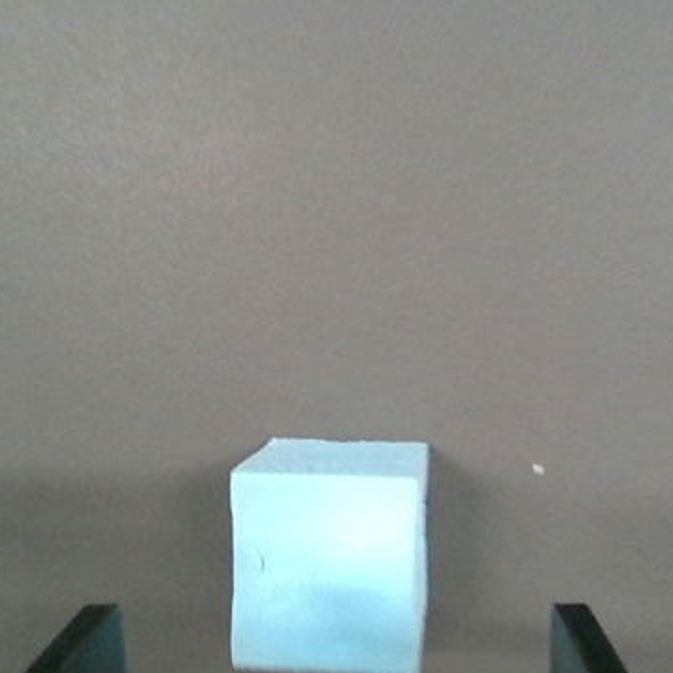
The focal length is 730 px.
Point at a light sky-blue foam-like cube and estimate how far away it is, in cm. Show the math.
Location: (330, 594)
Opposite edges: (234, 555), (424, 559)
Size in pixels = sqrt((424 - 234)^2 + (559 - 555)^2) = 190 px
True size: about 5.9 cm
Distance = focal length * true size / size in pixels = 730 * 5.9 / 190 = 22.7 cm
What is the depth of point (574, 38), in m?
0.260
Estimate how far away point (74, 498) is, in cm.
29.0
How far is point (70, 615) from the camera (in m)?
0.295
